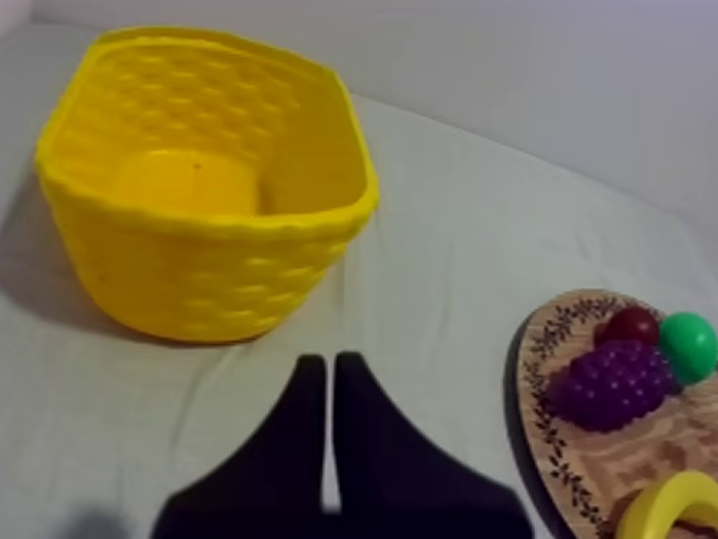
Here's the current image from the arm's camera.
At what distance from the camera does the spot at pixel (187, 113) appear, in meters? 0.429 meters
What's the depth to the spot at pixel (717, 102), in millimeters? 671 millimeters
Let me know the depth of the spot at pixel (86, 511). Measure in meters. 0.237 meters
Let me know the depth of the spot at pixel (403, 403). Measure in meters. 0.363 meters
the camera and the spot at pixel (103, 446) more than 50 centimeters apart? No
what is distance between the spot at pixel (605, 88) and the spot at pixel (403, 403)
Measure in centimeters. 55.7 centimeters
